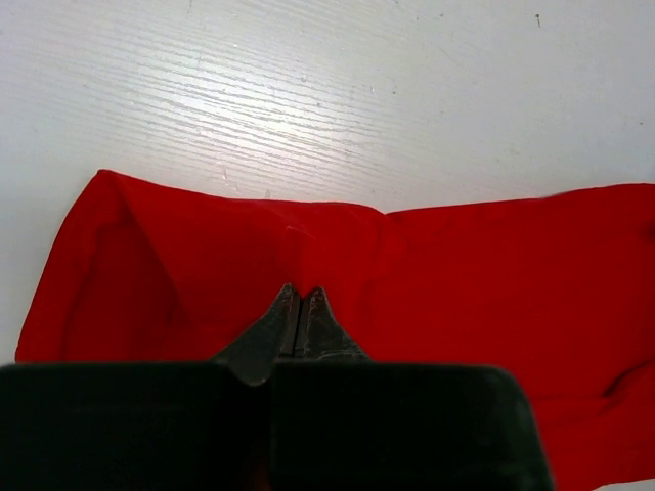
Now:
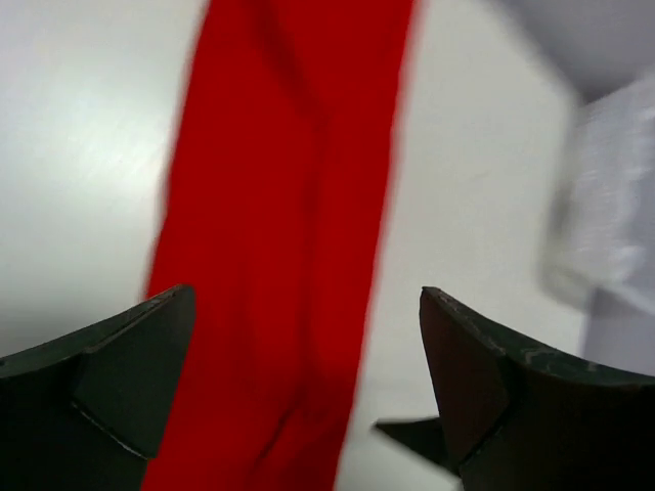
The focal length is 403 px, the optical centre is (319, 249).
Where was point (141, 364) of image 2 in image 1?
on the gripper
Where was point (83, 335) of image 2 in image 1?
on the gripper
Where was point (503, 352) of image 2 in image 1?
on the gripper
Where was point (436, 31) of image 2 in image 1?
out of view
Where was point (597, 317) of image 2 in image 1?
out of view
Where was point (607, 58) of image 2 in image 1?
out of view
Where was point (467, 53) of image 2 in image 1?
out of view
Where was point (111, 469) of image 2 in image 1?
on the gripper
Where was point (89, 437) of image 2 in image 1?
on the gripper
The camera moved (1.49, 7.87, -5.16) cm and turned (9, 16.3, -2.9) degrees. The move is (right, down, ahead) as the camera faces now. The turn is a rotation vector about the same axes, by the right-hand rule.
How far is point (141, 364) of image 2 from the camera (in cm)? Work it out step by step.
Same point in image 1: it moves with the camera, so can't triangulate
Depth by eye: about 10.7 cm
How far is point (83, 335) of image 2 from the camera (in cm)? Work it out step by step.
Same point in image 1: it moves with the camera, so can't triangulate
Depth by eye: about 9.6 cm
